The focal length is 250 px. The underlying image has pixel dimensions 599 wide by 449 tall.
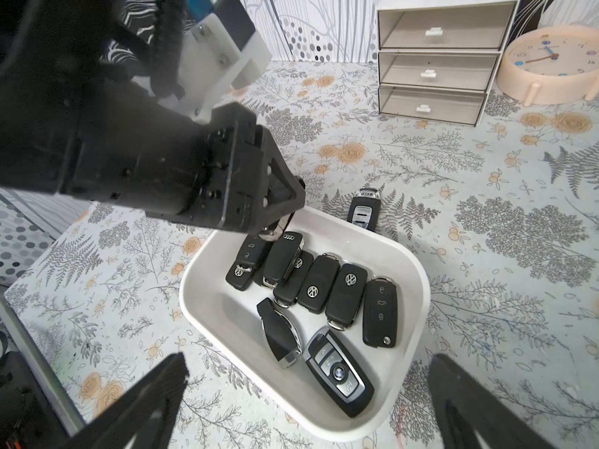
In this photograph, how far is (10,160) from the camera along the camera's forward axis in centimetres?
9.5

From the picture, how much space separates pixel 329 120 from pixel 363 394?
40.4 cm

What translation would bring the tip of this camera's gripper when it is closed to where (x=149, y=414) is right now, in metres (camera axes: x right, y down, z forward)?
(-0.048, 0.003, -0.018)

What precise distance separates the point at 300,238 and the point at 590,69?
1.441 ft

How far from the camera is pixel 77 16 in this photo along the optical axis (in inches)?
3.21

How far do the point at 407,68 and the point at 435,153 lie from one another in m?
0.121

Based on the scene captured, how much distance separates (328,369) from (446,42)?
387 millimetres

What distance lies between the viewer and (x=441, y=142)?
0.369 metres

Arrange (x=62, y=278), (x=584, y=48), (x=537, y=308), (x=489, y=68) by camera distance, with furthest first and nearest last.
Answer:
(x=62, y=278) → (x=584, y=48) → (x=489, y=68) → (x=537, y=308)

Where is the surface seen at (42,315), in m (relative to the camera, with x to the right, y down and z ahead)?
(-0.415, 0.138, 0.418)

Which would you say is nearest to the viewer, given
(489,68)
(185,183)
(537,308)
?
(185,183)

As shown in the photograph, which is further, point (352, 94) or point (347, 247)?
point (352, 94)

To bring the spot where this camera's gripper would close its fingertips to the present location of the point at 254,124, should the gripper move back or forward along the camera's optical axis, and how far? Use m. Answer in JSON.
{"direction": "forward", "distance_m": 0.054}

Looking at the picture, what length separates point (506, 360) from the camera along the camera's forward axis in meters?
0.223

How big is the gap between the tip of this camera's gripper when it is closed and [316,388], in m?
0.188

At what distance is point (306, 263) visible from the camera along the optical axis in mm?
312

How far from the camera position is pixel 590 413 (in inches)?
7.56

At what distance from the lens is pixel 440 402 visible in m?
0.087

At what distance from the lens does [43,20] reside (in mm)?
77

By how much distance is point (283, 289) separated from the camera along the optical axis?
0.302m

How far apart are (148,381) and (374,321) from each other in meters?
0.219

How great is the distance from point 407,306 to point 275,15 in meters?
0.652

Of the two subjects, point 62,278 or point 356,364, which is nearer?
point 356,364

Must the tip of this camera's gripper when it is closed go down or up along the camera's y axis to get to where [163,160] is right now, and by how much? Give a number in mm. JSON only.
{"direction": "up", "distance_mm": 81}

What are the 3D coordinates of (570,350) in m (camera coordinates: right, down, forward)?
(0.238, 0.103, 0.214)

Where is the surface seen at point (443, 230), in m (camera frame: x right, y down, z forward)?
(0.175, 0.007, 0.301)

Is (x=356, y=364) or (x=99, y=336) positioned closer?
(x=356, y=364)
